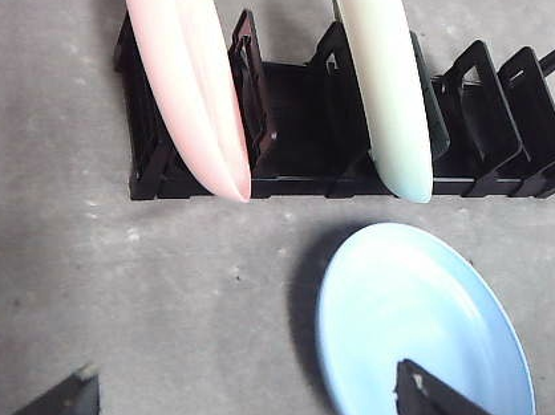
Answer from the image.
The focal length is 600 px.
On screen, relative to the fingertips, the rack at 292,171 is higher.
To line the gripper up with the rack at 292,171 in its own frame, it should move 0.032 m to the right and 0.042 m down.
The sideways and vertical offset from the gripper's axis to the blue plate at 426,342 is 0.134 m to the right and 0.166 m down.
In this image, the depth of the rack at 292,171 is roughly 0.456 m.
